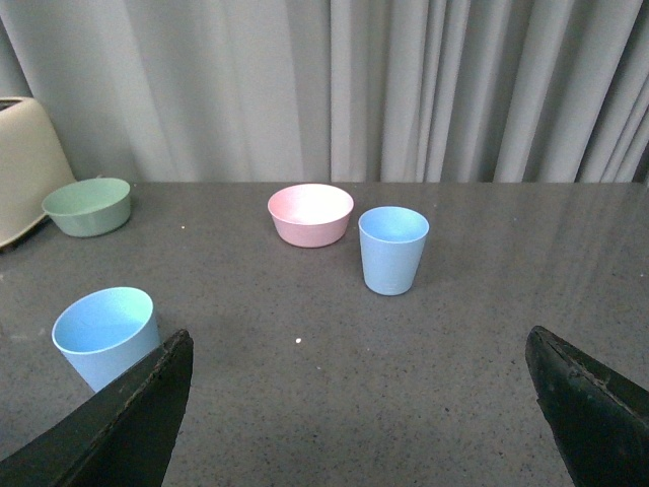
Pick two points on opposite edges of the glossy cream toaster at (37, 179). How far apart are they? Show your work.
Actual size ≈ 19.3 cm
Edge pixels: (37, 101), (37, 223)
Apparent size = 223 - 101 = 122 px
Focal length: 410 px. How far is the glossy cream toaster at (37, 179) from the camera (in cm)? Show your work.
Distance = focal length · actual size / apparent size = 410 · 19.3 / 122 = 64.9 cm
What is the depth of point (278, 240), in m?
0.567
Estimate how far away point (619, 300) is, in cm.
45.6
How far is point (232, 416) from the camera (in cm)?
34.0
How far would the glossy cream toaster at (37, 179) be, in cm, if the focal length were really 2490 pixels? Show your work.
Distance = focal length · actual size / apparent size = 2490 · 19.3 / 122 = 393.9 cm
